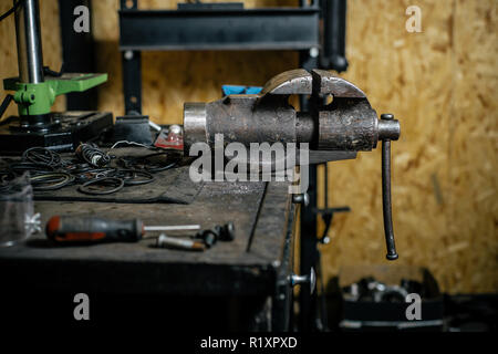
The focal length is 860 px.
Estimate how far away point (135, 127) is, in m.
1.65
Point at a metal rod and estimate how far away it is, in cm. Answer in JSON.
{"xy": [387, 200], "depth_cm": 141.5}
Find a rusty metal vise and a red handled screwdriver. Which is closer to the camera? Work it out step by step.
Rusty metal vise: at (301, 126), depth ≈ 142.2 cm
Red handled screwdriver: at (103, 229), depth ≈ 112.4 cm
Comparison: 112.4 < 142.2
Answer: red handled screwdriver
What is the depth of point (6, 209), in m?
1.18
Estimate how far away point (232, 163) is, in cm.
141.1
